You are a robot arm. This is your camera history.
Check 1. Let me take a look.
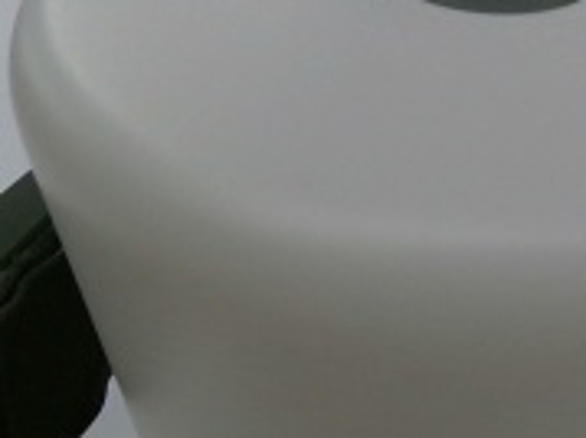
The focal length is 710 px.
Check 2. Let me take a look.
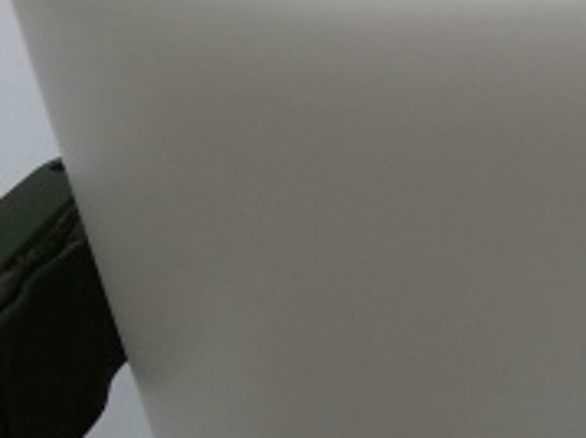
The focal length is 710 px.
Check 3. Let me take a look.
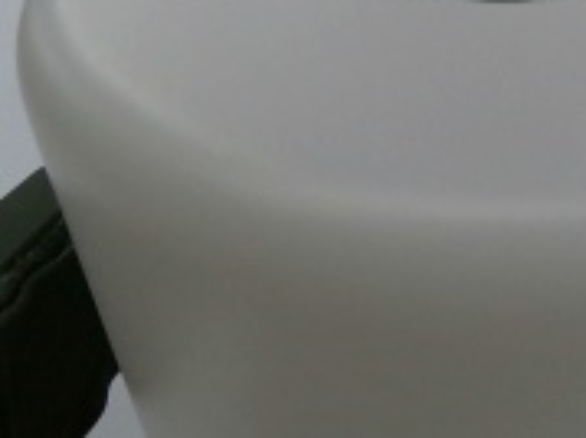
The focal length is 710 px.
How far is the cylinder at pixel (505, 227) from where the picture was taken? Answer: The cylinder at pixel (505, 227) sits about 3.9 cm away.
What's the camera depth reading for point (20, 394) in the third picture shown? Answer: Depth: 7.4 cm.
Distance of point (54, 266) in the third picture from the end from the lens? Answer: 7.7 cm.
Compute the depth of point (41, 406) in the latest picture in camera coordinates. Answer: Around 7.7 cm.
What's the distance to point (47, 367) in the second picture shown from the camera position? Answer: I'd estimate 7.9 cm.
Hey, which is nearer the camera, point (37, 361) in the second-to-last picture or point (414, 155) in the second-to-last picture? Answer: Point (414, 155) in the second-to-last picture, I think.
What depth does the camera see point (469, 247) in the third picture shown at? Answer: It's 3.9 cm away.
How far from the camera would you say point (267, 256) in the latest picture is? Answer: 4.3 cm, roughly.
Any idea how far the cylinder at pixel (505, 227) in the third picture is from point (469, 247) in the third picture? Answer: Around 0.2 cm, point to point.
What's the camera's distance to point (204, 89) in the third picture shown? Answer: That's 4.7 cm.
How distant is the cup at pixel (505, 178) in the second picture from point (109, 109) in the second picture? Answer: I get 3.1 cm.
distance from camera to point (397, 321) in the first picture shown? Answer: Roughly 4.3 cm from the viewpoint.
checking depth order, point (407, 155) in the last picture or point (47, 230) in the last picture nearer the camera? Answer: That's point (407, 155) in the last picture.
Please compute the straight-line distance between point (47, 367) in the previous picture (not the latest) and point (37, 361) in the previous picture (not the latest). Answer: roughly 0.2 cm
